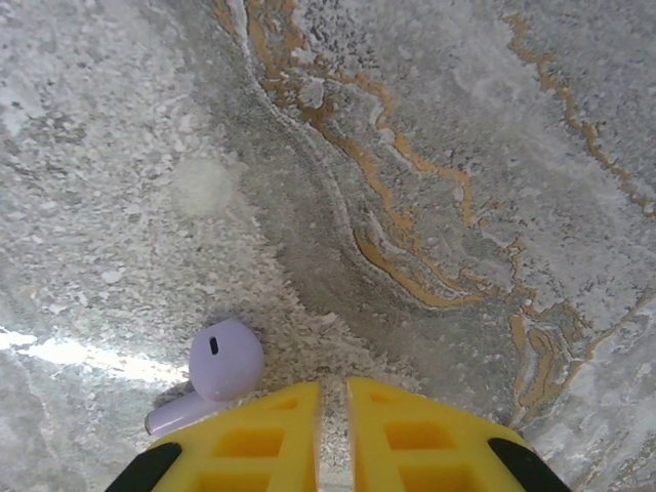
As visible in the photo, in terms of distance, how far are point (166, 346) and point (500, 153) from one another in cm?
8.5

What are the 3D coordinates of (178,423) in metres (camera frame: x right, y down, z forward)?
(-0.035, 0.041, 0.093)

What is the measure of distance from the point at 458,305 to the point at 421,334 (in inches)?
0.43

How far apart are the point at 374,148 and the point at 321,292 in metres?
0.03

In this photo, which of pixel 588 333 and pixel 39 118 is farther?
pixel 588 333

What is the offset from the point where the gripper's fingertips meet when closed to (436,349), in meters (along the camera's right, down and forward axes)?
(0.025, -0.011, 0.003)

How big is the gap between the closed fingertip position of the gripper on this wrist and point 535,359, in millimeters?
52

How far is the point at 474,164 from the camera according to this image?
0.09 metres

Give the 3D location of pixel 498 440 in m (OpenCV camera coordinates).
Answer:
(0.026, 0.030, 0.062)

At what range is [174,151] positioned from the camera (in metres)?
0.08

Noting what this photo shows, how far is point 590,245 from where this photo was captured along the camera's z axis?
0.309 ft

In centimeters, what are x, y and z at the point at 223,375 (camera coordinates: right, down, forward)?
(-2.1, 2.6, 8.0)

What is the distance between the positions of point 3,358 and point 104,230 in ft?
0.12

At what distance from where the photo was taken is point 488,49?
0.08 m

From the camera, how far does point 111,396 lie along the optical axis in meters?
0.09

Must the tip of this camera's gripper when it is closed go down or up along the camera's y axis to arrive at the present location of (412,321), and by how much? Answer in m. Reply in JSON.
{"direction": "up", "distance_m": 0.018}

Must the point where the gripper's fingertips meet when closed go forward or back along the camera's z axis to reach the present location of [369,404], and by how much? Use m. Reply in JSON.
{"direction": "back", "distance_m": 0.017}

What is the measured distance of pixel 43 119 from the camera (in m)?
0.07

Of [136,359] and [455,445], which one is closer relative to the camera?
[455,445]

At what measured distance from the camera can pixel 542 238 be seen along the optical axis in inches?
3.64

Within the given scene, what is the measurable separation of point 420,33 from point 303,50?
0.02 m

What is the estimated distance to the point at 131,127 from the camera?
7.6 cm

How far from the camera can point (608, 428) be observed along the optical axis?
0.11m

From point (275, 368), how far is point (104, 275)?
0.04 meters
